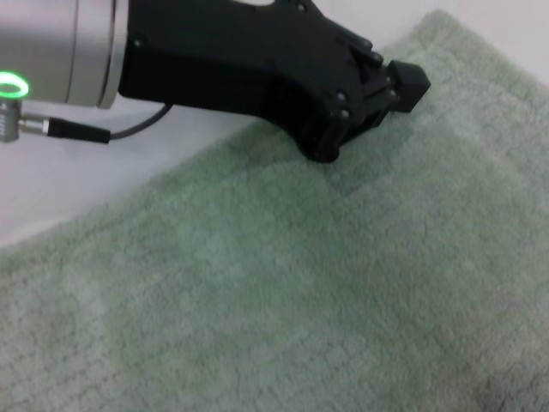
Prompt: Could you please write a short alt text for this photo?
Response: A black and silver robotic gripper reaches over a soft, pale green cloth on a white surface.

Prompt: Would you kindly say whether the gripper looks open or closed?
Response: It appears to be closed.

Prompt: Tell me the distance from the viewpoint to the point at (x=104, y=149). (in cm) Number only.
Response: 27

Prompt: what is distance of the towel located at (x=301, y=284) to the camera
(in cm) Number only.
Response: 23

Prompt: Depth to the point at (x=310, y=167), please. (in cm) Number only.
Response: 26

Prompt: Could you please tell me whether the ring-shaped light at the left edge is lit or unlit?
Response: The ring-shaped light is lit.

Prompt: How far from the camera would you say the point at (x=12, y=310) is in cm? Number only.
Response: 23

